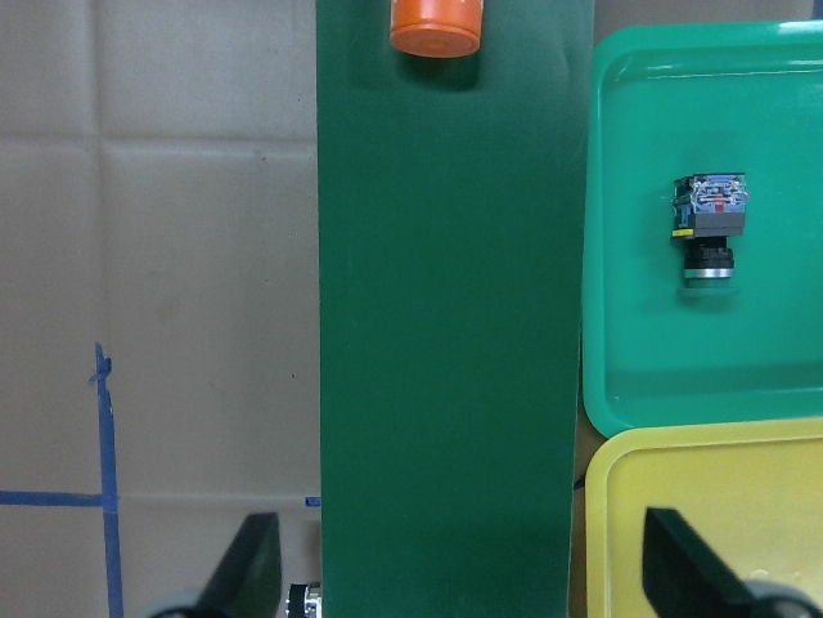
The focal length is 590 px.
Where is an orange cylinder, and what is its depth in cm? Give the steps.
Location: (432, 28)
Edges: (391, 28), (480, 28)
Size in pixels = 480 - 391 = 89 px
True size ≈ 4.4 cm
Distance from the camera = focal length · true size / size in pixels = 590 · 4.4 / 89 = 29.2 cm
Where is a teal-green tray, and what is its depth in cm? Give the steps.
Location: (718, 97)
Edges: (702, 26), (702, 422)
Size in pixels = 422 - 26 = 396 px
True size ≈ 25.0 cm
Distance from the camera = focal length · true size / size in pixels = 590 · 25.0 / 396 = 37.2 cm
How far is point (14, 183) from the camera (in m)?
0.392
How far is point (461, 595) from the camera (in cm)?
35.5
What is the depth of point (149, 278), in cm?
40.0
